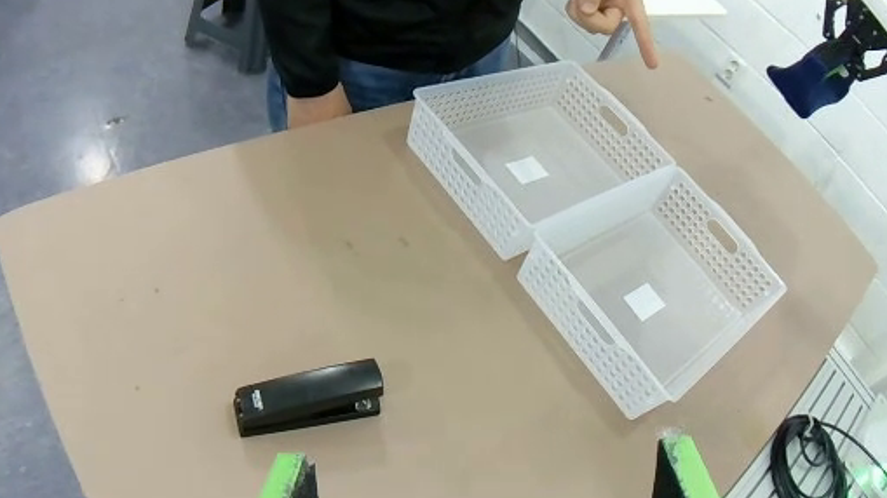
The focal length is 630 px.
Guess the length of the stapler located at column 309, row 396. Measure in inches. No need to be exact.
5 inches
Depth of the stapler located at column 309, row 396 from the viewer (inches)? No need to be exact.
18 inches
